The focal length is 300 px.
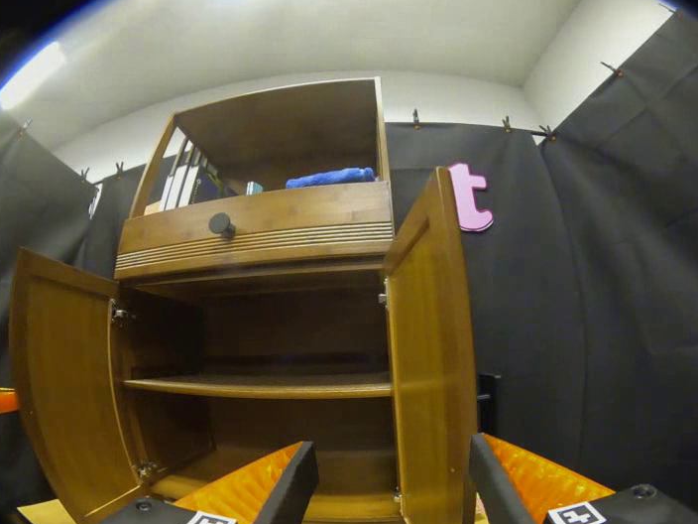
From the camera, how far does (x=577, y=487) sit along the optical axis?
47 millimetres

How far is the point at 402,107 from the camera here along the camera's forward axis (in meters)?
1.14

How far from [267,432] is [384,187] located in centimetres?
67.2

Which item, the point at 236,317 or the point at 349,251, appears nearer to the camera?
the point at 349,251

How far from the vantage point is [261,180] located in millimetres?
869

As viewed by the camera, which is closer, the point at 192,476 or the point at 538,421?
the point at 192,476

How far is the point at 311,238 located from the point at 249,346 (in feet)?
1.28

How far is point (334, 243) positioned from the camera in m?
0.48

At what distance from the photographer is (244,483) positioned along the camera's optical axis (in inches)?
3.11

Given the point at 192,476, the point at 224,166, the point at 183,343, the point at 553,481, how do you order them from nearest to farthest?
the point at 553,481 < the point at 192,476 < the point at 183,343 < the point at 224,166

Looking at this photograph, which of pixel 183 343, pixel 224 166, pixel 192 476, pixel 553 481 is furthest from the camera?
pixel 224 166

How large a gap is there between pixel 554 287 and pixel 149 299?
3.745ft

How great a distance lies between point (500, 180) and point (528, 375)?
0.79 metres

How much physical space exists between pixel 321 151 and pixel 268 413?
830 millimetres

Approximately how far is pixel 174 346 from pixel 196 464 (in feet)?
1.10

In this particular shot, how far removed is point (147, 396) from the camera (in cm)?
45.8

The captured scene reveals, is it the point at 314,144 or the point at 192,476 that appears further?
the point at 314,144

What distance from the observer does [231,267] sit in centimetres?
48.6

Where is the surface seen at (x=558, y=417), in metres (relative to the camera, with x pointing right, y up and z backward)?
(0.686, -0.538, -0.665)

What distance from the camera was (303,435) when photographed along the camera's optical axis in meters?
0.59

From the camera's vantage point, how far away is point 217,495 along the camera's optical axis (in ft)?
0.22

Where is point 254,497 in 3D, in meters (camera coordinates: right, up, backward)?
(-0.039, -0.091, -0.070)

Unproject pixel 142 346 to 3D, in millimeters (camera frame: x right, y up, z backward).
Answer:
(-452, -167, -494)
